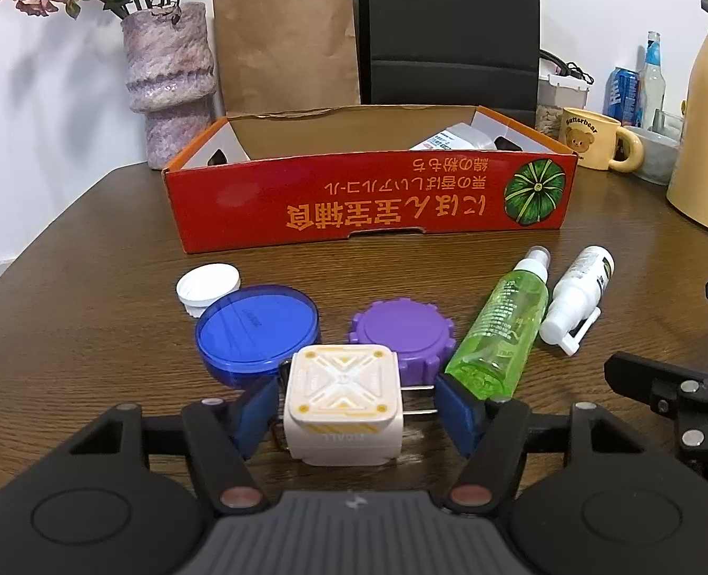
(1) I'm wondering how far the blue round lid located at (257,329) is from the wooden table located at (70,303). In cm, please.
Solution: 17.8 cm
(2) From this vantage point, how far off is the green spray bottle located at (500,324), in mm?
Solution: 169 mm
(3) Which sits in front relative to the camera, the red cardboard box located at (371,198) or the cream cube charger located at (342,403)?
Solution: The cream cube charger
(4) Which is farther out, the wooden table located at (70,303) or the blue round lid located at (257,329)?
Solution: The wooden table
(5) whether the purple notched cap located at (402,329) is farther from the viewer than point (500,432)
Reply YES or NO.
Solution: YES
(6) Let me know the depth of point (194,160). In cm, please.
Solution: 31.0 cm
